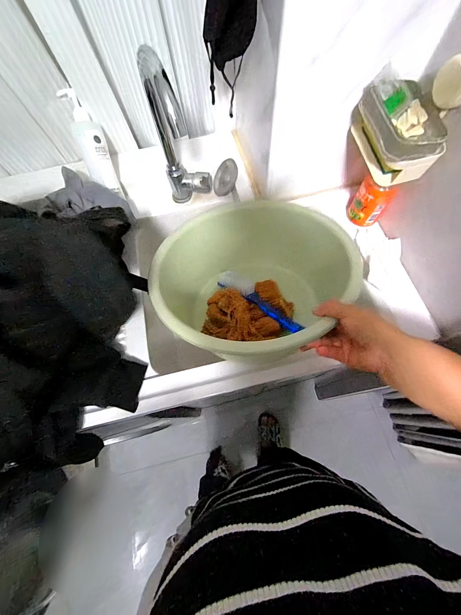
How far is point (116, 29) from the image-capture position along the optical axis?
51.4 cm

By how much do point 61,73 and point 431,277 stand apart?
0.82m

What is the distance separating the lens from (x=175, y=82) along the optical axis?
606 millimetres

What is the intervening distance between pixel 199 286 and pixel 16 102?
1.678 feet

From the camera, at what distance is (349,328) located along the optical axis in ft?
1.11

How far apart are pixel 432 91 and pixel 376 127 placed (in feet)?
0.29

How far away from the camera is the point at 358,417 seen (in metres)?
1.26

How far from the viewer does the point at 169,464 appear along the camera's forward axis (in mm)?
1404

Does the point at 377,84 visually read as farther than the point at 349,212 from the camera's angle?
No

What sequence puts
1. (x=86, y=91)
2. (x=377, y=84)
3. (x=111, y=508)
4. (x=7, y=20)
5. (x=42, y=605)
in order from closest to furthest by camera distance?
(x=377, y=84) → (x=7, y=20) → (x=86, y=91) → (x=42, y=605) → (x=111, y=508)

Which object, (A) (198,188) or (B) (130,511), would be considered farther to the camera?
(B) (130,511)

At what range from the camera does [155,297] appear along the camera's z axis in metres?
0.42

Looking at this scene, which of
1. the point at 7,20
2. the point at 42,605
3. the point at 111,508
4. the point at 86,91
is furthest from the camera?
the point at 111,508

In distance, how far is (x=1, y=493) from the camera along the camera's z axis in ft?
2.36

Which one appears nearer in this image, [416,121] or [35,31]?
[416,121]

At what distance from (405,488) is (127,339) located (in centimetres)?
131.2

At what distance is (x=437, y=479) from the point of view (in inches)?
41.32

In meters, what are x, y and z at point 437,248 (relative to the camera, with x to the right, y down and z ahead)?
(0.365, -0.104, 0.470)

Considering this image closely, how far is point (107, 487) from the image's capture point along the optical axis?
49.72 inches

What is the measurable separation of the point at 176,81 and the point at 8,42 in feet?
0.99

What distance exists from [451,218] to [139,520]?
5.432ft

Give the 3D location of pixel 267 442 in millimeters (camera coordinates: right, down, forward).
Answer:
(168, 613, 1213)

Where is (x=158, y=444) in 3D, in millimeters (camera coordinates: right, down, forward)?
(-401, 758, 1473)
